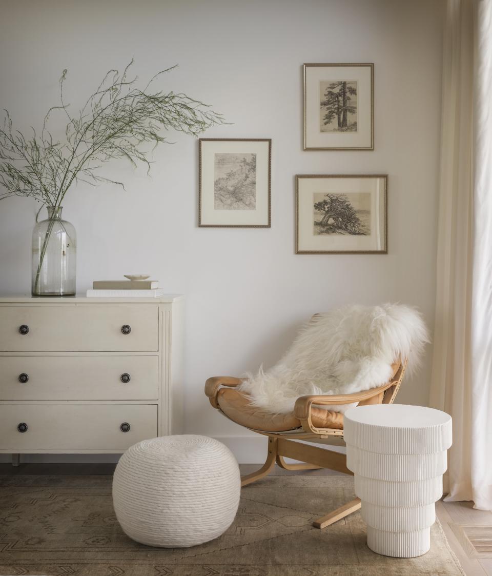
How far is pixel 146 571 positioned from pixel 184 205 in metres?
2.06

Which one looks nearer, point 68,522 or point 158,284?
point 68,522

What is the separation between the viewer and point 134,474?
2.17 meters

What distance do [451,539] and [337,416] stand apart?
0.70 metres

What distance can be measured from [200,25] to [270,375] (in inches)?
85.8

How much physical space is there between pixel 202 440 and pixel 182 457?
0.22m

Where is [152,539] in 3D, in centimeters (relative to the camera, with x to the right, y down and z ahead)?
(-37, 101, 214)

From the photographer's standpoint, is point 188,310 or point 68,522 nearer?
point 68,522

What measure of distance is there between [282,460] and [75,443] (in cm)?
113

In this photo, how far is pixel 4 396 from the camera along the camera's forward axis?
2.81m

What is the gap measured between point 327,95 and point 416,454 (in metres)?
2.22

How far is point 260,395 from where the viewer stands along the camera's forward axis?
2.67 m

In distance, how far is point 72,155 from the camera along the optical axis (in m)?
3.30

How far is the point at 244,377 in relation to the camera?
3.14m

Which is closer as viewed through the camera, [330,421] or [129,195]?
[330,421]

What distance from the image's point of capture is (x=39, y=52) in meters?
3.33

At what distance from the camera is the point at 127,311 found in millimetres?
2807

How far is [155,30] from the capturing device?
10.9 feet

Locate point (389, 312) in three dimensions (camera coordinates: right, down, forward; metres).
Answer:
(0.74, 0.13, 2.75)

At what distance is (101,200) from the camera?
3346 millimetres

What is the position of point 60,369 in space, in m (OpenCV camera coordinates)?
(-0.98, 0.43, 2.81)
